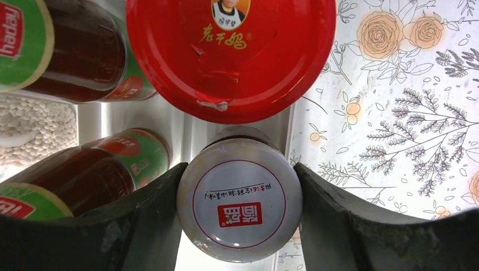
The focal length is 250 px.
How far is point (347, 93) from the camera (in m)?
0.217
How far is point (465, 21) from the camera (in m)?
0.207
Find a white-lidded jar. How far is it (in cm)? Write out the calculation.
Pixel: (240, 196)
Opposite edges: (191, 241), (285, 159)
Size in pixels = √((285 − 191)² + (241 − 159)²) = 125 px
Actual size ≈ 6.0 cm
Depth = focal length × actual size / size in pixels = 250 × 6.0 / 125 = 12.0 cm
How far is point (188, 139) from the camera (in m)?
0.220
